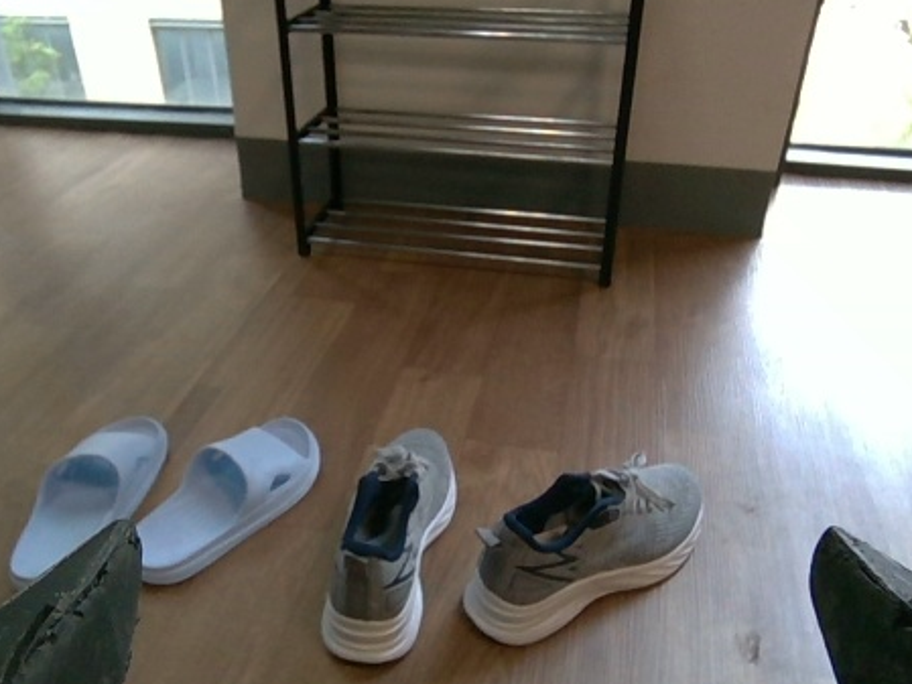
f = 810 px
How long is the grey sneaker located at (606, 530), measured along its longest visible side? approx. 24.0 cm
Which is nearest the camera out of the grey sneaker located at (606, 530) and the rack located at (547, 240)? the grey sneaker
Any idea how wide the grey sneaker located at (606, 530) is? approx. 10.3 cm
